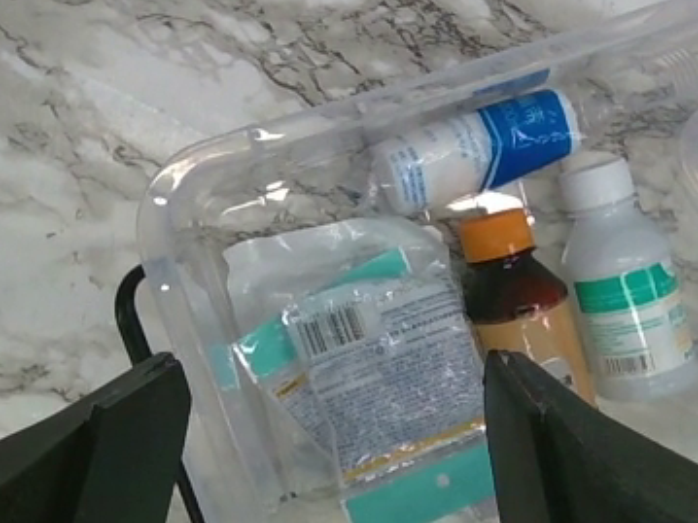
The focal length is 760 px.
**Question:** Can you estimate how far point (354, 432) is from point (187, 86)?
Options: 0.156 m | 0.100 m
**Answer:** 0.156 m

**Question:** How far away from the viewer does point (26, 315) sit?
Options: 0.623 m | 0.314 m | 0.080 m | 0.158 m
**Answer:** 0.314 m

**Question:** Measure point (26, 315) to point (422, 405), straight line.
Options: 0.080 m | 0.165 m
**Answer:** 0.165 m

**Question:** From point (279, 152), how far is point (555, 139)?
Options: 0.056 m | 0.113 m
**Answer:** 0.113 m

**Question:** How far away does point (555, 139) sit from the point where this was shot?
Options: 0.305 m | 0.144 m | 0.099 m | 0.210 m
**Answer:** 0.305 m

